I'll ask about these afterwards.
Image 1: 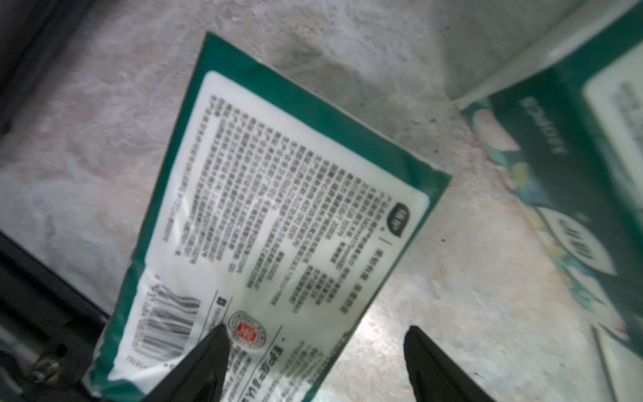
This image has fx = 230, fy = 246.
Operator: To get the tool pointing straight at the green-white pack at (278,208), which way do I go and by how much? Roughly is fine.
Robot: 1 centimeter to the left and 5 centimeters up.
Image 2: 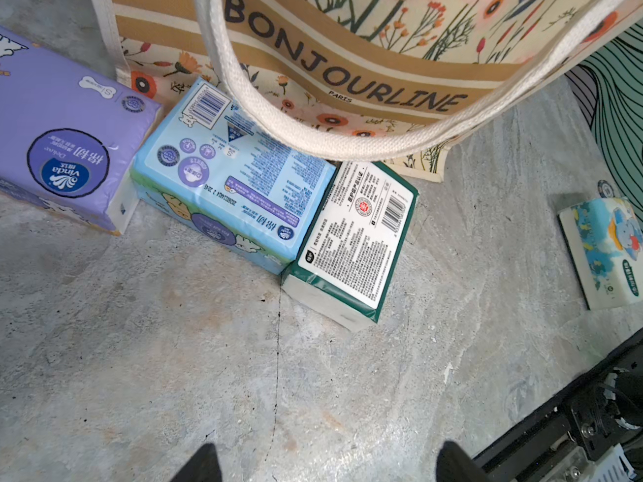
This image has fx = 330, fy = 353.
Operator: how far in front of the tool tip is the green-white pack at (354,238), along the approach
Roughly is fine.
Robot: It's 21 centimeters.
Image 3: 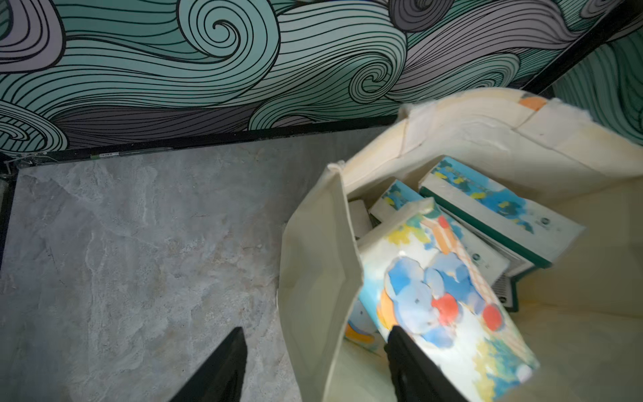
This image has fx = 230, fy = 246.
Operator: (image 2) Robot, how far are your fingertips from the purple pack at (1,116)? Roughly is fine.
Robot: 29 centimeters, roughly.
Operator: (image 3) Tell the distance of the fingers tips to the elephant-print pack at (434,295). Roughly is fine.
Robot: I'd put it at 12 centimeters.
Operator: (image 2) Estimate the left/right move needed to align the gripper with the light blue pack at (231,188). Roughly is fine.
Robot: Around 8 centimeters to the left.
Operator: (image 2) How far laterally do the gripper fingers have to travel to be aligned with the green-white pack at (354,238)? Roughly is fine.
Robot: Should be 2 centimeters to the right.
